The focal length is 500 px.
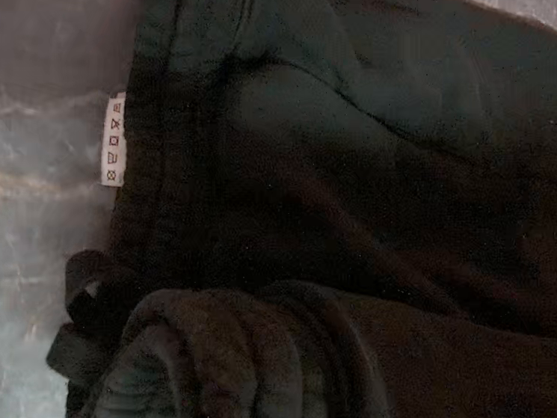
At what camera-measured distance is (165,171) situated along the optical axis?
21.6cm

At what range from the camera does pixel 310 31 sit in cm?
23.6

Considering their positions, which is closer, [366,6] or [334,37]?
[334,37]

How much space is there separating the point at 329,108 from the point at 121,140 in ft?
0.320

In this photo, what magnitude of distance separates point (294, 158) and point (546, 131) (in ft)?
0.570

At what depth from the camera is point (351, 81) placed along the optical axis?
0.251m

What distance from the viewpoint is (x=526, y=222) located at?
30.8 cm

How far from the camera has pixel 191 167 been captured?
0.727 feet

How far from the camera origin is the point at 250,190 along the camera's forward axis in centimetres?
22.7

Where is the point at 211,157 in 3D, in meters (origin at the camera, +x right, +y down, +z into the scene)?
(-0.031, -0.022, 0.226)

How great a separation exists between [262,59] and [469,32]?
0.131 meters

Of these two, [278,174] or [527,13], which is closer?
[278,174]

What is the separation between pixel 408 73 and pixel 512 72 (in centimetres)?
7.9

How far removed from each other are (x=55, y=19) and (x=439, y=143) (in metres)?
0.202

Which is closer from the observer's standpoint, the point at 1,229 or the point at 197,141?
the point at 1,229

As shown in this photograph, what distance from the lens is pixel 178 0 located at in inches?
8.49

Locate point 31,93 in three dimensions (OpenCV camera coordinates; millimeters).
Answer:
(-104, -45, 202)

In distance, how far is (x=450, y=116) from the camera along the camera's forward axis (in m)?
0.284

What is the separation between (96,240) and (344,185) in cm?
12.0

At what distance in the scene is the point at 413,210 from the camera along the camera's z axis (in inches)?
10.88

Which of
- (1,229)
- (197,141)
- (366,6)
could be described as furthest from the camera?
(366,6)

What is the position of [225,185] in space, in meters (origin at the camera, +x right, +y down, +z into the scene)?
(-0.025, -0.010, 0.225)

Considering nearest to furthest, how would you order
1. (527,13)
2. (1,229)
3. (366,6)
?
(1,229), (366,6), (527,13)
